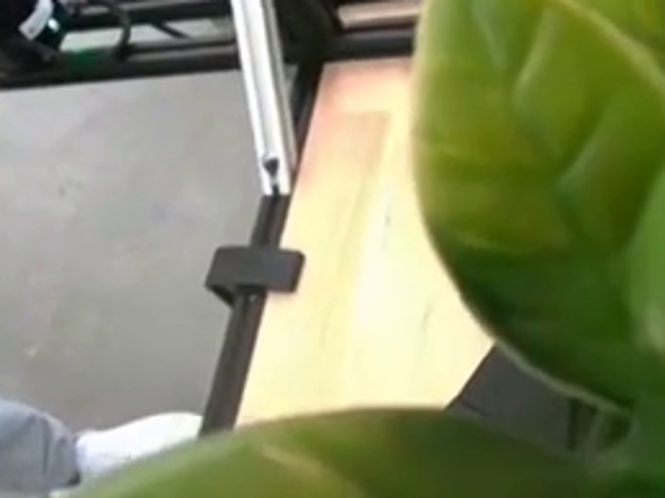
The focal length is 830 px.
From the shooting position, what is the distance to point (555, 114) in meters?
0.079

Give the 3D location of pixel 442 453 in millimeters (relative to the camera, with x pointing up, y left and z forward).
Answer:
(-16, -9, 67)

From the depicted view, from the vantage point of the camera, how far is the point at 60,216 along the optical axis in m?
1.864

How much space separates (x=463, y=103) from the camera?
8.2 cm

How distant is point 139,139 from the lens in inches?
74.49

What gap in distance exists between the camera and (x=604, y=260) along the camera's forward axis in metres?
0.079

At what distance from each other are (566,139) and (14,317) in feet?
5.926

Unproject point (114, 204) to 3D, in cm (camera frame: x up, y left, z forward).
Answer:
(9.7, 43.9, 182.7)

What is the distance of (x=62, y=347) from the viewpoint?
1.686 metres

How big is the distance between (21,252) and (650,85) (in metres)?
1.891

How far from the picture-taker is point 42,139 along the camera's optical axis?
201.1 centimetres

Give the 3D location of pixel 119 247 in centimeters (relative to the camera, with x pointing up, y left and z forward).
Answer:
(0.7, 41.1, 175.9)

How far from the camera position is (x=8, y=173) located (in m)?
1.993

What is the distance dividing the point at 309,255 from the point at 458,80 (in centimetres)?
43.3

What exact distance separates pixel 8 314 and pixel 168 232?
34.4 cm

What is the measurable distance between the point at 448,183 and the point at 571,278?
0.016 metres

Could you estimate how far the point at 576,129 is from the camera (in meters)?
0.078

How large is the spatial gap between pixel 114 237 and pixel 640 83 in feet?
5.775
